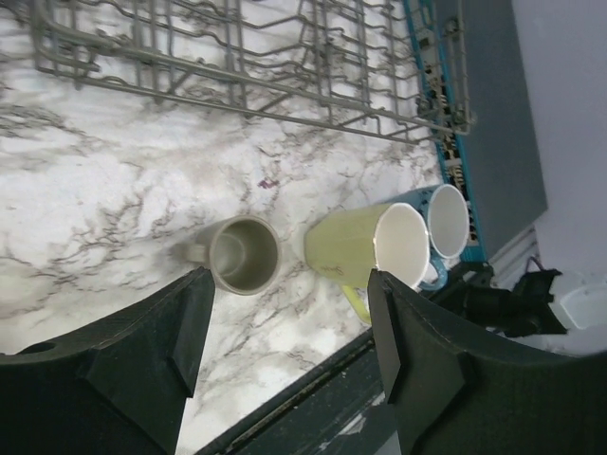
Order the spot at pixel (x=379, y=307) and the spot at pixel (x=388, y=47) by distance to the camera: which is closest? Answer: the spot at pixel (x=379, y=307)
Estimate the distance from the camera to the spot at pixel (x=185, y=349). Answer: 4.5 inches
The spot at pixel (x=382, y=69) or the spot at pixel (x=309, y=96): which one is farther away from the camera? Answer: the spot at pixel (x=382, y=69)
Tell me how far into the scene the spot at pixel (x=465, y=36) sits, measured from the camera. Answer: 22.6 inches
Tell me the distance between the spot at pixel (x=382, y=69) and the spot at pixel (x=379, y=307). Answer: 17.7 inches
